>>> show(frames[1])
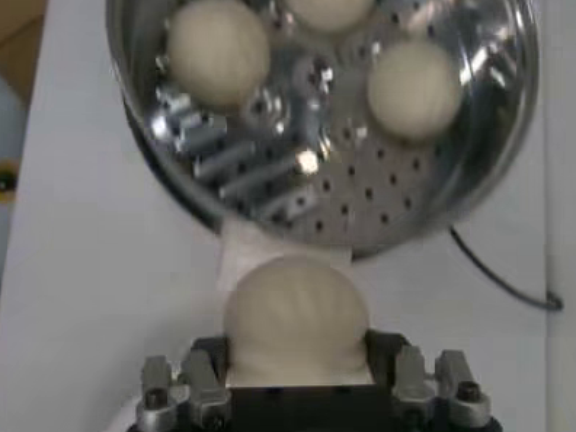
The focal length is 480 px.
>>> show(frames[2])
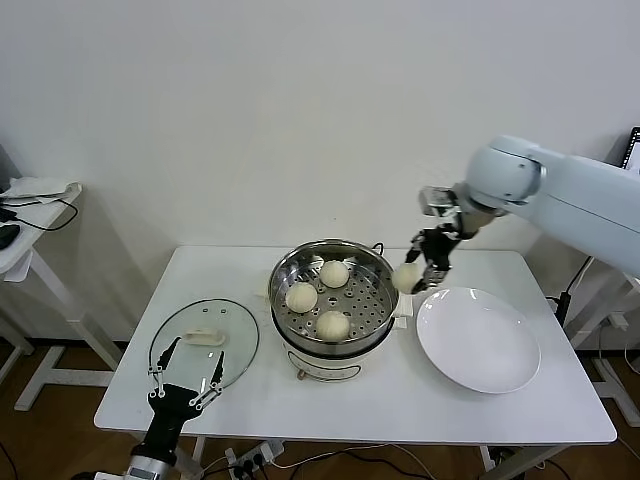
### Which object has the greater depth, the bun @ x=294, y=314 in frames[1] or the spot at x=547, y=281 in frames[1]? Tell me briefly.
The spot at x=547, y=281 in frames[1] is further away.

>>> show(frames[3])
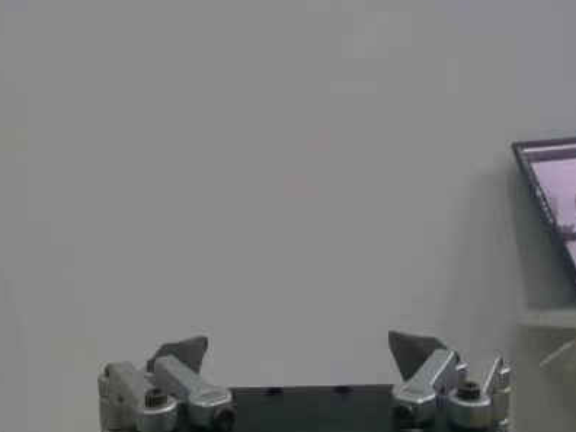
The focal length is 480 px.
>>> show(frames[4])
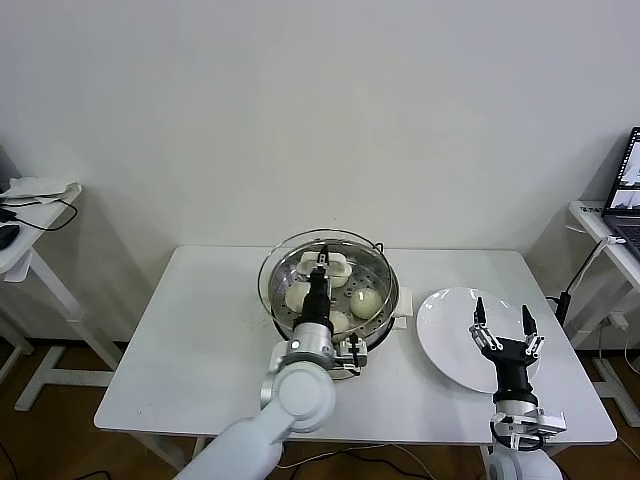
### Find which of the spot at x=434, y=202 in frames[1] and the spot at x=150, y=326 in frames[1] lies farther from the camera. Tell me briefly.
The spot at x=150, y=326 in frames[1] is further.

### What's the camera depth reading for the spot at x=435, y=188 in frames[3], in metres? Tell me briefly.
It's roughly 0.740 m from the lens.

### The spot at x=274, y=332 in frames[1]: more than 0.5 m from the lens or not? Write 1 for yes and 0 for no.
0

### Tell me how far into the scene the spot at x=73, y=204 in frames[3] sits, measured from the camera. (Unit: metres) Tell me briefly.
Its depth is about 0.633 m.

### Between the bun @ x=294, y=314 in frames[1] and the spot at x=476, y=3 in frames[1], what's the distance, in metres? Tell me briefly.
Around 0.302 m.

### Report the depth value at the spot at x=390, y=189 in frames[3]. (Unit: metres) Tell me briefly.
0.725 m.

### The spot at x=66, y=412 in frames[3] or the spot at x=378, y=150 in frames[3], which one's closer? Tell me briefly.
The spot at x=66, y=412 in frames[3] sits closer.

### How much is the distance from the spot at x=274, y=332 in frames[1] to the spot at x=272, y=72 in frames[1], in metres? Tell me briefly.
It comes to 0.234 m.

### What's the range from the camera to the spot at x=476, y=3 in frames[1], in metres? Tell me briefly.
It's roughly 0.383 m from the lens.

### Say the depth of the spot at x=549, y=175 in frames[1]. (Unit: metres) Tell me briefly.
Approximately 0.589 m.

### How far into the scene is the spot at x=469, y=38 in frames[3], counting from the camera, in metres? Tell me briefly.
The spot at x=469, y=38 in frames[3] sits about 0.787 m away.

